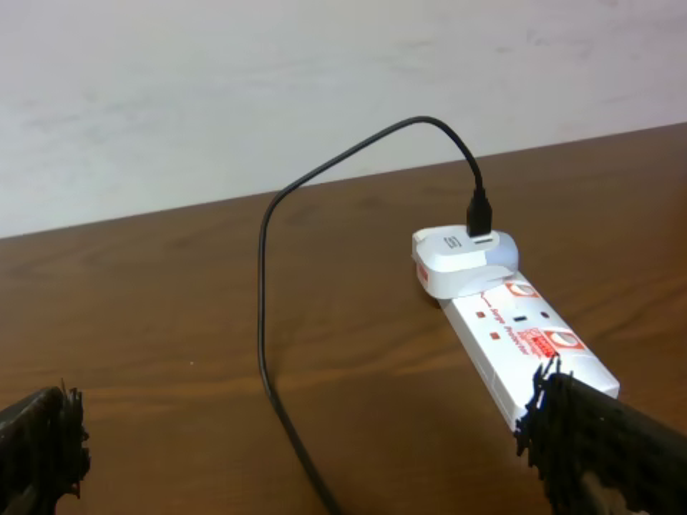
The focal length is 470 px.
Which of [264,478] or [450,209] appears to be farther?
[450,209]

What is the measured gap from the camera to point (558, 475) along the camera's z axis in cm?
8.5

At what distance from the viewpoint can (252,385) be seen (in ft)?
1.080

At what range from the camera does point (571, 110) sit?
2.068ft

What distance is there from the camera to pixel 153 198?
1.952 ft

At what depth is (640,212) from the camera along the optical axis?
1.560ft

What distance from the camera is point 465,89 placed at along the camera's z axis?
0.592 metres

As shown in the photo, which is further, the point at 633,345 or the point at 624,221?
the point at 624,221

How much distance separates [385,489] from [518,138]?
0.519 metres

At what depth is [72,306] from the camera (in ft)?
1.430

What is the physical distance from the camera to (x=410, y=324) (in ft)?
1.211

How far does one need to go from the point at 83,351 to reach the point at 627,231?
0.498 meters

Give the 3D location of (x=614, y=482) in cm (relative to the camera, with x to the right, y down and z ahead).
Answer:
(3.9, 3.3, 7.1)

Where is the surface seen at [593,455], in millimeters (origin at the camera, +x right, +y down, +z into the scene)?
(39, 31, 77)

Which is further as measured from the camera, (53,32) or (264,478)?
(53,32)

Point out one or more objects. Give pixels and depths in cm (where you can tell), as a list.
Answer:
- cable (261, 329)
- white wall (199, 86): 53.6 cm

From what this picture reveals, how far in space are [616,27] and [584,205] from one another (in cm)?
24.9

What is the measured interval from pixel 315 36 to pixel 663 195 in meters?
0.402
